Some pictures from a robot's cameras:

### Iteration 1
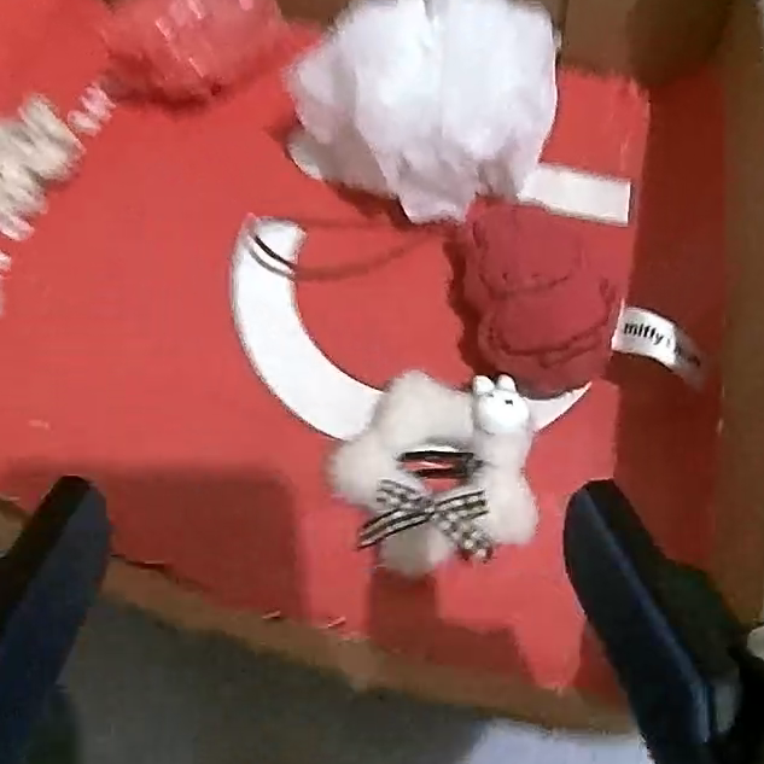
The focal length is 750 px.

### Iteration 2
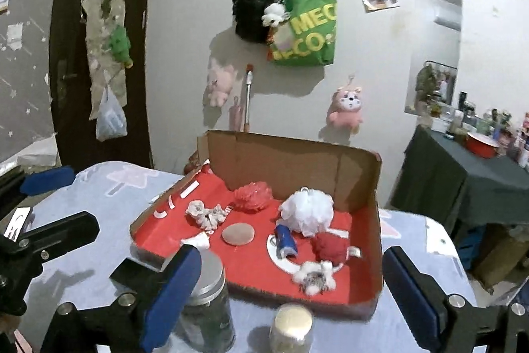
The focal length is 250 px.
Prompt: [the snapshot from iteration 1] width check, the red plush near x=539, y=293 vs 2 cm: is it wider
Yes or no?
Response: Yes

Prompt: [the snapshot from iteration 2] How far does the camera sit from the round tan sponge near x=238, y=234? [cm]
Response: 40.4

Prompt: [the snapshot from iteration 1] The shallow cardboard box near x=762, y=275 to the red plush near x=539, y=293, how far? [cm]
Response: 6.7

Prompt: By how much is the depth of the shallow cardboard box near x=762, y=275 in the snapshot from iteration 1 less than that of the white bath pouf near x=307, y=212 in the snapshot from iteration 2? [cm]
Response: 23.2

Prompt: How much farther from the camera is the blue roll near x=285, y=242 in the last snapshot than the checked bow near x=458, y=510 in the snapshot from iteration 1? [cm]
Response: 17.9

